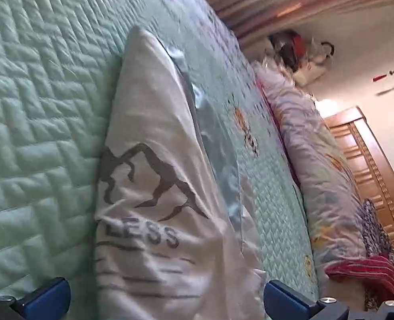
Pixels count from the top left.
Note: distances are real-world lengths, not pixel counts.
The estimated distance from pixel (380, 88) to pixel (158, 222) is 88.8 inches.
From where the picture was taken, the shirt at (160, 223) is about 6.9 inches away.
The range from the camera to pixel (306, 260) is 28.7 inches.
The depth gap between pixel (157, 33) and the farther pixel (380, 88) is 56.1 inches.
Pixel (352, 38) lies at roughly 87.4 inches from the camera.
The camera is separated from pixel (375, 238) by 35.3 inches.
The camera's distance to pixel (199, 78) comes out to 20.4 inches.
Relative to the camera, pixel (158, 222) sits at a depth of 6.9 inches.
